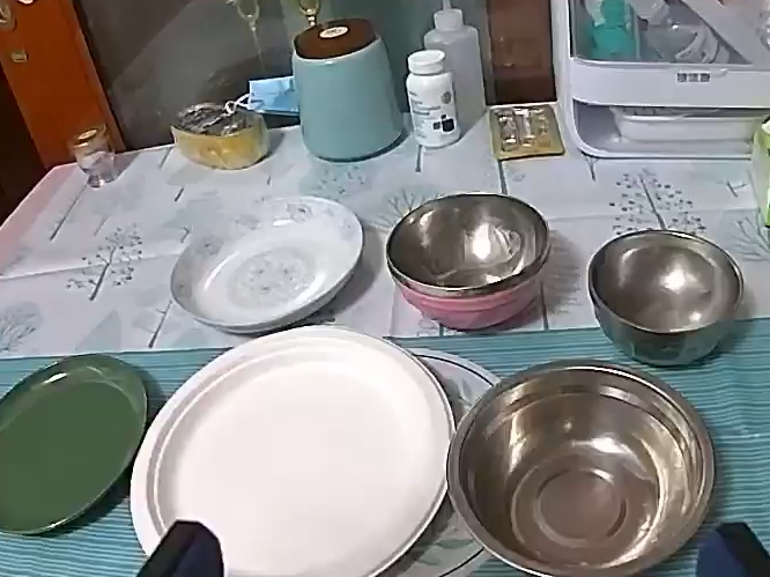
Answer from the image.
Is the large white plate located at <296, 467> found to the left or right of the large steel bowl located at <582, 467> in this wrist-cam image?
left
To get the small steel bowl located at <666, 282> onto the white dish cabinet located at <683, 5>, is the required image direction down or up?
up
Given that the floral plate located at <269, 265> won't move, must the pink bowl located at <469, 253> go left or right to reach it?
left
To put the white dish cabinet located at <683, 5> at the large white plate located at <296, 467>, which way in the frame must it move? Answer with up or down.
down
